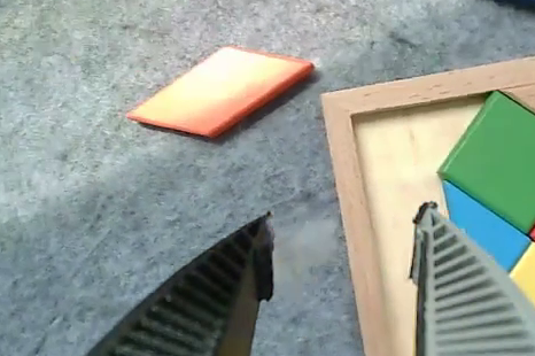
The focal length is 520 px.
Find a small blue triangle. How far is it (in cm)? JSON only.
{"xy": [486, 227], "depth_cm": 17.6}
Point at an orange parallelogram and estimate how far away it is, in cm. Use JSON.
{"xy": [223, 89], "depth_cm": 19.3}
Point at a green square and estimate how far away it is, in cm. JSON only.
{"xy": [511, 159], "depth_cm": 17.5}
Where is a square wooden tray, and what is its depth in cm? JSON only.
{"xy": [347, 168], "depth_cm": 18.5}
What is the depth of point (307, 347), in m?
0.191
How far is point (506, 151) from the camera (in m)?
0.176
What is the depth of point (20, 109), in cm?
21.5
